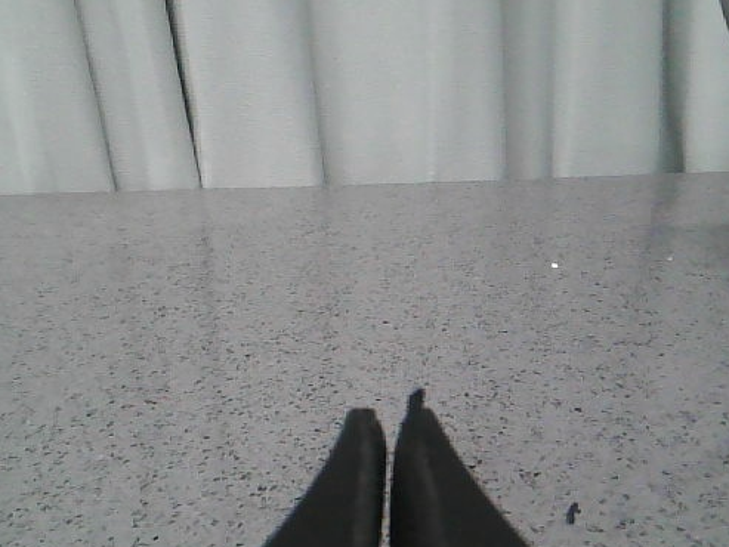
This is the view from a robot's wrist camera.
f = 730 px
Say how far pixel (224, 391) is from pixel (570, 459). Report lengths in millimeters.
approximately 149 millimeters
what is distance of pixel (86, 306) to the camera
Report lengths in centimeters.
approximately 42.0 centimeters
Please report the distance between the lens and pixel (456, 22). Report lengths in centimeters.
approximately 57.2 centimeters
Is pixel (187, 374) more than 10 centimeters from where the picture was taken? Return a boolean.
true
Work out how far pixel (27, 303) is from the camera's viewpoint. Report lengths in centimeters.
approximately 42.7 centimeters
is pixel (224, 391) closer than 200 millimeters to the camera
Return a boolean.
false
